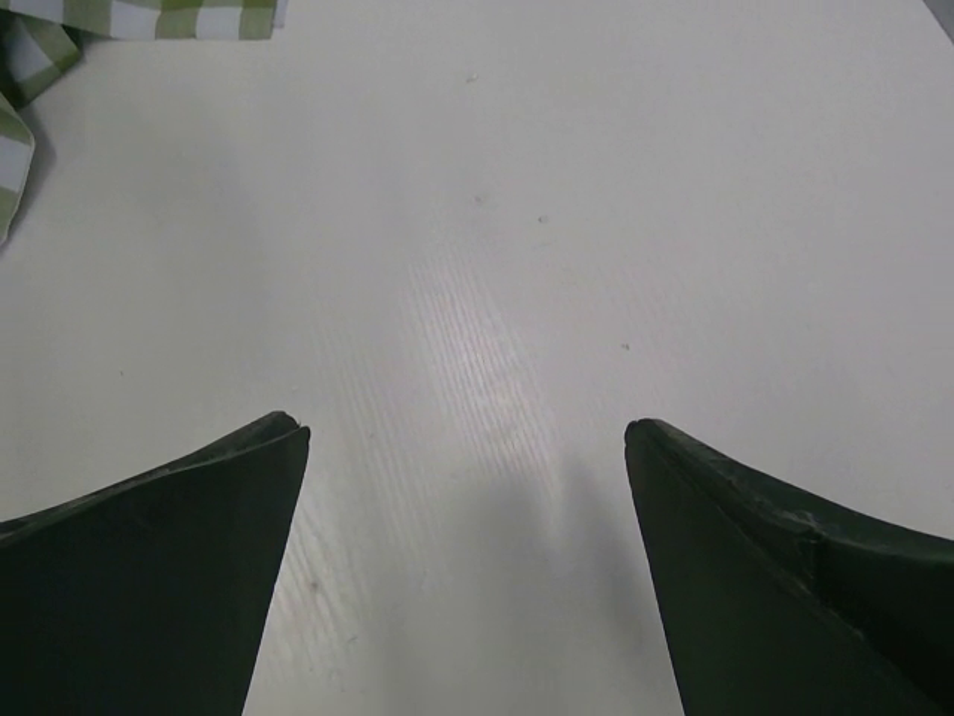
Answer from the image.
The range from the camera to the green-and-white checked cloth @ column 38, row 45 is 30.5 cm.
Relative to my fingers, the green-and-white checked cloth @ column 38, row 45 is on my left.
